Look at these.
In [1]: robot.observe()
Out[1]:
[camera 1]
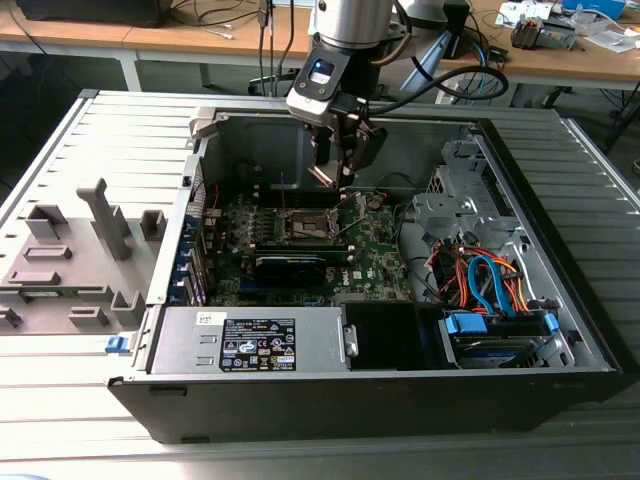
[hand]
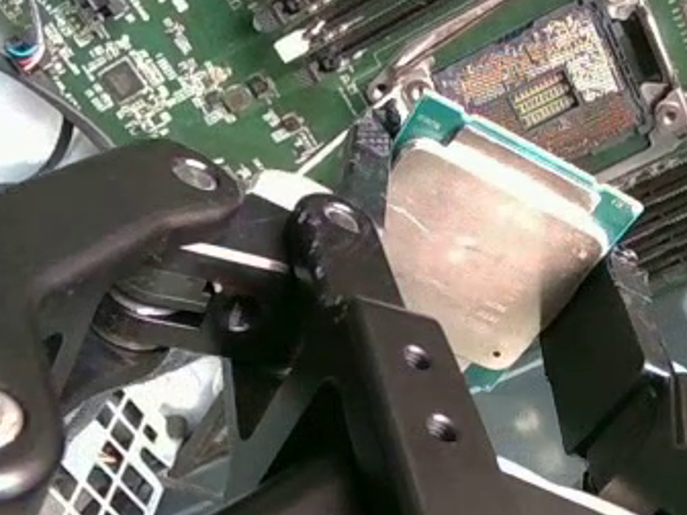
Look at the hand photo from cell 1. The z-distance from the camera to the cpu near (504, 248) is 5.6 inches.
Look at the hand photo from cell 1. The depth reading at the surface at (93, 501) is 12.0 inches.
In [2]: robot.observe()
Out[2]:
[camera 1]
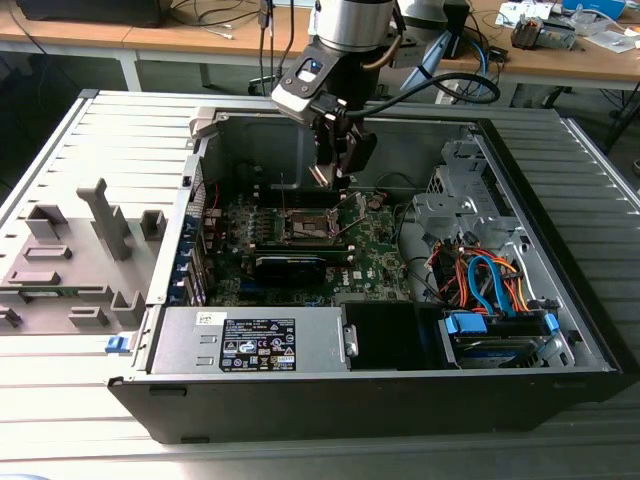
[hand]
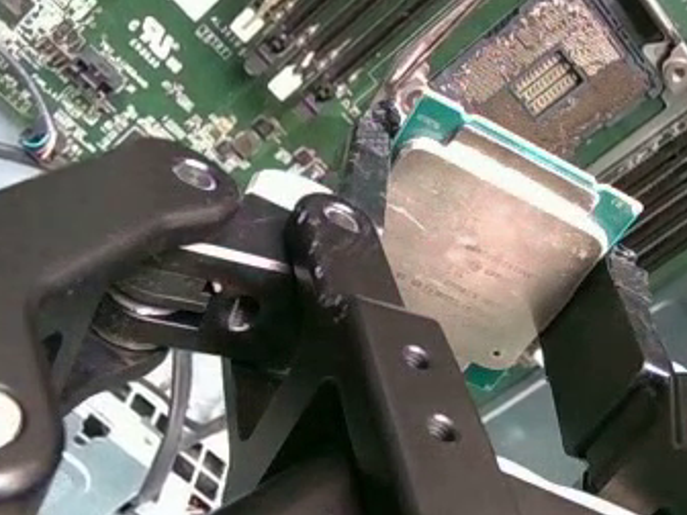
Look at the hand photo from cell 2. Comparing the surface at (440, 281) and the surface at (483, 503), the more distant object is the surface at (440, 281).
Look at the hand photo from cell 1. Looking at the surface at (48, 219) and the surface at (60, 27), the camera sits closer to the surface at (48, 219).
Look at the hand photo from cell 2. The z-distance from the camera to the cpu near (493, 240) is 5.6 inches.
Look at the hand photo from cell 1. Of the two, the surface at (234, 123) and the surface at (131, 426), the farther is the surface at (131, 426).
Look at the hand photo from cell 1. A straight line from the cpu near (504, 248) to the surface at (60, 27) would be 7.6 inches long.
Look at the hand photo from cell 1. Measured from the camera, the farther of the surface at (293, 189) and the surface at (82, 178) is the surface at (293, 189).
